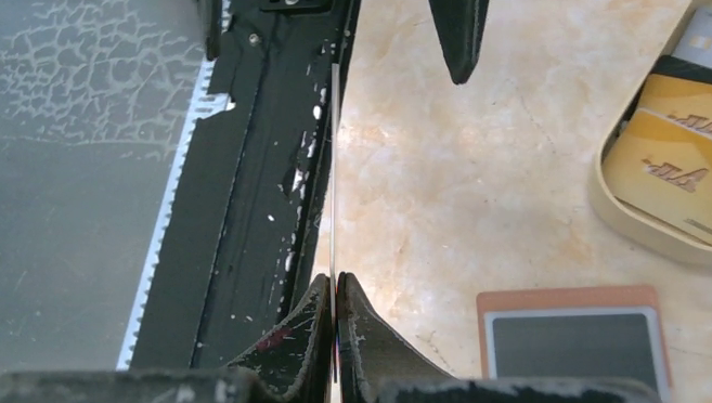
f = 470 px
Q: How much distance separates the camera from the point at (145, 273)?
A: 37.6 cm.
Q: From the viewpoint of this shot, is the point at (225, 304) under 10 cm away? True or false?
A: False.
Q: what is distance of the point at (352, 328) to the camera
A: 9.7 cm.
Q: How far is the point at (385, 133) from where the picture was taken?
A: 36.6 cm.
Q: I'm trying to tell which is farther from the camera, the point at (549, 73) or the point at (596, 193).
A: The point at (549, 73).
